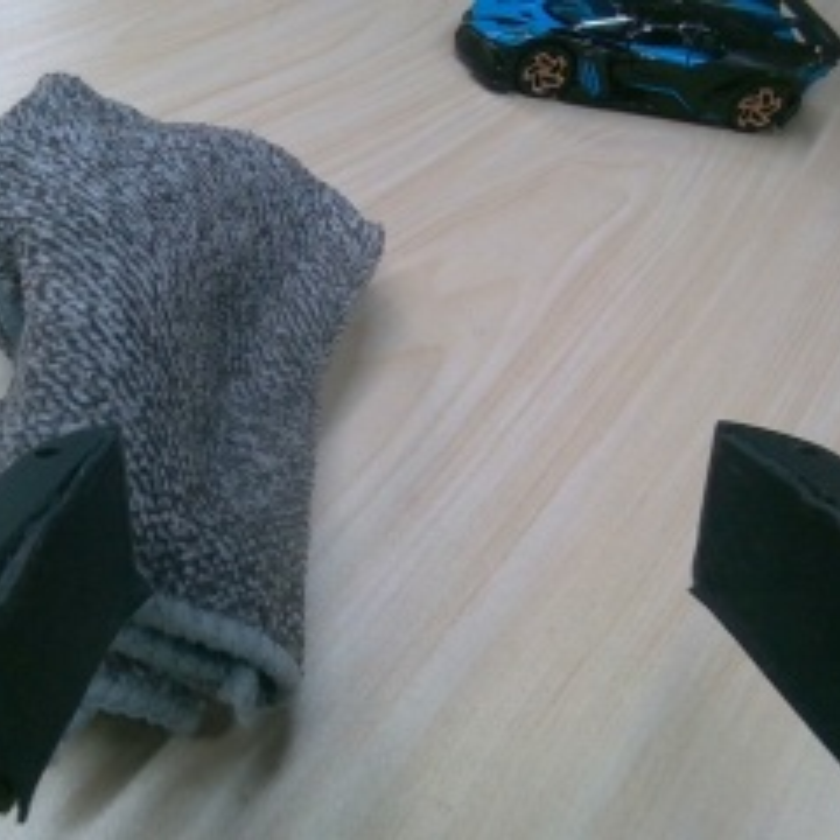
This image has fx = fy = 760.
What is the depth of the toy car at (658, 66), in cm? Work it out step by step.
Actual size ≈ 14.5 cm
Opposite edges: (467, 66), (834, 66)
Apparent size = 834 − 467 = 367 px
Depth = focal length × actual size / apparent size = 760 × 14.5 / 367 = 30.0 cm
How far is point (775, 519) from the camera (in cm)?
8.1
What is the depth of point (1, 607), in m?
0.065
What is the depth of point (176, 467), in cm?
12.1
